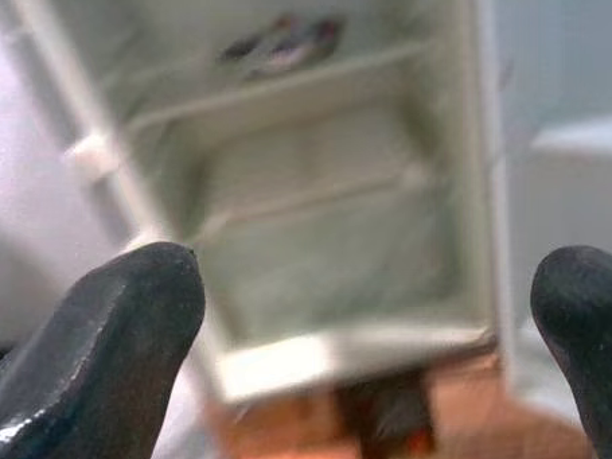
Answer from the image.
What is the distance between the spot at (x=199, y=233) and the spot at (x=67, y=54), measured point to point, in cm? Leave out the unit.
28.8
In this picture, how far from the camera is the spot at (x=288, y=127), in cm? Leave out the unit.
91.7
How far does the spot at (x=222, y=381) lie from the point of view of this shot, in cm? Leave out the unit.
80.5
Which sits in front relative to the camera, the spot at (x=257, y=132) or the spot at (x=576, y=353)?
spot at (x=576, y=353)
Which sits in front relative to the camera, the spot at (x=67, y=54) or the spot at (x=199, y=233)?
spot at (x=67, y=54)
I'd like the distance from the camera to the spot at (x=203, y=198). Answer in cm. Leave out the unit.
80.7
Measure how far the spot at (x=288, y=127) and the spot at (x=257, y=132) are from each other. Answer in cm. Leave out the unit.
5.5
